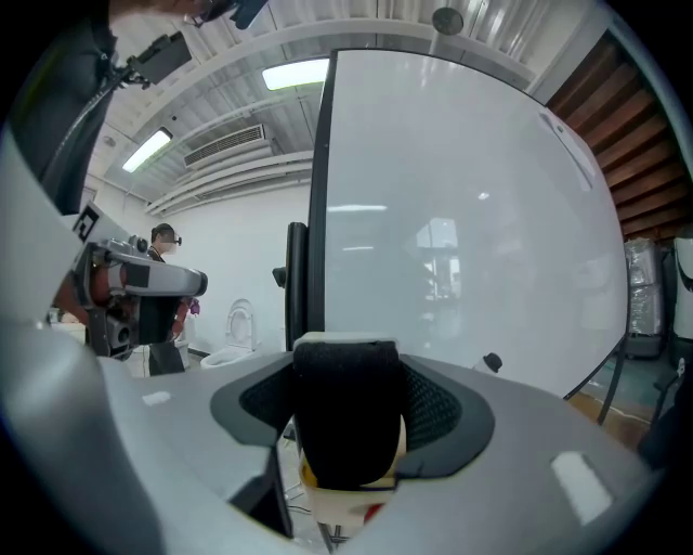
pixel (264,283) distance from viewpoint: 203 centimetres
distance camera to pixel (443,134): 18 centimetres
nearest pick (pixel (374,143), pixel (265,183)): pixel (374,143)
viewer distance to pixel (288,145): 182 centimetres
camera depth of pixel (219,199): 219 centimetres
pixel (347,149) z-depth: 18 centimetres
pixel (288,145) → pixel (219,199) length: 149 centimetres
